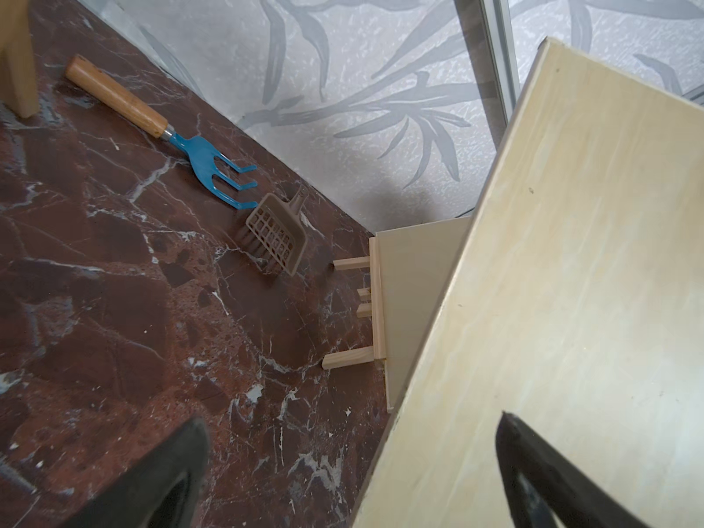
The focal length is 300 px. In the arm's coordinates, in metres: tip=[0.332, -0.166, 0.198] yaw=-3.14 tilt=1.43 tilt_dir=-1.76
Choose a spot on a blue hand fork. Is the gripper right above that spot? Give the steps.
Blue hand fork: pixel (157, 129)
Where the gripper would land: (82, 516)
Offset right in the image ≈ -0.117 m (as if seen from straight overhead; perspective puts the point's pixel right of the landing spot)
Offset up in the image ≈ 0.275 m
Image right, in the arm's axes = (cos(yaw), sin(yaw)) = (cos(-3.14), sin(-3.14)) = (-1.000, -0.002)
Image up, in the arm's axes = (-sin(yaw), cos(yaw)) = (0.002, -1.000)
Move = offset right × image right + offset up × image up = -0.117 × (-1.000, -0.002) + 0.275 × (0.002, -1.000) = (0.118, -0.275) m
New position = tip + move = (0.332, -0.166) + (0.118, -0.275) = (0.450, -0.441) m
Length of the move = √(0.118² + (-0.275)²) = 0.299 m
Lined up (within 0.02 m)? 0.299 ≥ 0.02, so no
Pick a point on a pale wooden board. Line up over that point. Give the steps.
Pale wooden board: pixel (614, 297)
Where the gripper would land: (82, 516)
Offset right in the image ≈ 0.097 m
Offset up in the image ≈ 0.070 m
Image right, in the arm's axes = (cos(yaw), sin(yaw)) = (cos(-3.14), sin(-3.14)) = (-1.000, -0.002)
Image up, in the arm's axes = (-sin(yaw), cos(yaw)) = (0.002, -1.000)
Move = offset right × image right + offset up × image up = 0.097 × (-1.000, -0.002) + 0.070 × (0.002, -1.000) = (-0.097, -0.070) m
New position = tip + move = (0.332, -0.166) + (-0.097, -0.070) = (0.235, -0.236) m
Length of the move = √((-0.097)² + (-0.070)²) = 0.120 m
Lined up before moving (within 0.02 m)? 0.120 ≥ 0.02, so no
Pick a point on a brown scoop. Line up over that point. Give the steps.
Brown scoop: pixel (277, 232)
Where the gripper would land: (82, 516)
Offset right in the image ≈ 0.057 m
Offset up in the image ≈ 0.312 m
Image right, in the arm's axes = (cos(yaw), sin(yaw)) = (cos(-3.14), sin(-3.14)) = (-1.000, -0.002)
Image up, in the arm's axes = (-sin(yaw), cos(yaw)) = (0.002, -1.000)
Move = offset right × image right + offset up × image up = 0.057 × (-1.000, -0.002) + 0.312 × (0.002, -1.000) = (-0.056, -0.312) m
New position = tip + move = (0.332, -0.166) + (-0.056, -0.312) = (0.276, -0.478) m
Length of the move = √((-0.056)² + (-0.312)²) = 0.317 m
Lined up before moving (within 0.02 m)? 0.317 ≥ 0.02, so no
